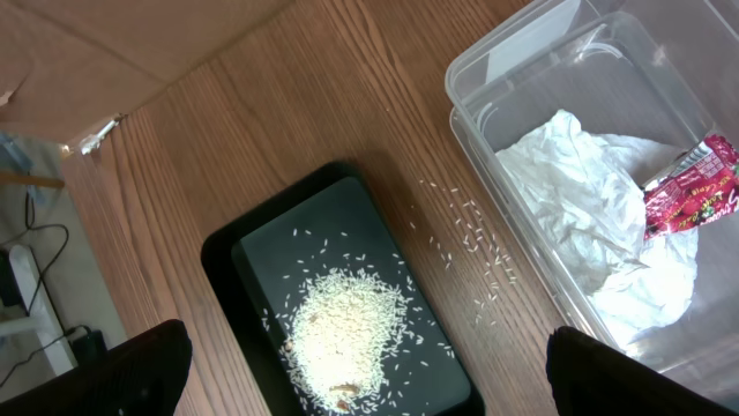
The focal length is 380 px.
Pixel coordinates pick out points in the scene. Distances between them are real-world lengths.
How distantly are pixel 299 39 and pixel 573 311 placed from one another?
392 mm

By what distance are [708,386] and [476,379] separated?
189 mm

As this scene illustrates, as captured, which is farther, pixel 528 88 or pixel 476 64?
pixel 528 88

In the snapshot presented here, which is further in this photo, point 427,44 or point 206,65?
point 206,65

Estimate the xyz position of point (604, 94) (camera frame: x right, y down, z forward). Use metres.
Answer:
(0.218, -0.107, 0.347)

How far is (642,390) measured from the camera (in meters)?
0.064

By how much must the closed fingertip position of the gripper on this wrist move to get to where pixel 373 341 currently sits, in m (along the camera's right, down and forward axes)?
(0.004, 0.099, 0.281)

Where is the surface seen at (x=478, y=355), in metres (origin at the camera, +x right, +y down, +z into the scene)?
(0.103, 0.140, 0.358)

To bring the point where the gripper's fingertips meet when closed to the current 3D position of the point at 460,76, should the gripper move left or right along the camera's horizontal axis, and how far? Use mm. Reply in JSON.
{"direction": "right", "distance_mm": 69}

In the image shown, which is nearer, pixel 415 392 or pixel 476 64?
pixel 476 64

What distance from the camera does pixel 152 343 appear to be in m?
0.079

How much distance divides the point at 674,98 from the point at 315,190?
1.132ft

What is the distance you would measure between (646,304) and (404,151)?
24.7 centimetres

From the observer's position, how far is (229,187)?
423 millimetres

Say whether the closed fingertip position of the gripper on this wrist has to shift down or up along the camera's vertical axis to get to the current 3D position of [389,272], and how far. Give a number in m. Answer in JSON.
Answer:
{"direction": "down", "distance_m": 0.030}

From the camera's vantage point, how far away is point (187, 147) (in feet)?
1.435

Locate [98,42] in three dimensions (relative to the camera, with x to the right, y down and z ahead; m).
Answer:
(-0.256, -0.157, 0.348)

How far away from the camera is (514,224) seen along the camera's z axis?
35.7 cm

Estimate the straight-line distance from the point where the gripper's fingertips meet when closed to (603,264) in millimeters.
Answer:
219

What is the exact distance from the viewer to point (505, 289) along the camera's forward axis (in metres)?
0.356

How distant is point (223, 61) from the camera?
43.4 centimetres

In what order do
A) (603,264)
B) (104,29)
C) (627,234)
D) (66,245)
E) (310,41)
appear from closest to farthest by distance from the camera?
1. (603,264)
2. (627,234)
3. (104,29)
4. (310,41)
5. (66,245)

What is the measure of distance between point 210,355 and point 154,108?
299 mm

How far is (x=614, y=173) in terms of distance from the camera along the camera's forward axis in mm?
298

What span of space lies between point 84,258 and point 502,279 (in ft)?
5.897

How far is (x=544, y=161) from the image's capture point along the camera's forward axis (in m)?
0.320

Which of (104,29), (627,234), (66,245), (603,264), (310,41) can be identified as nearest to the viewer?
(603,264)
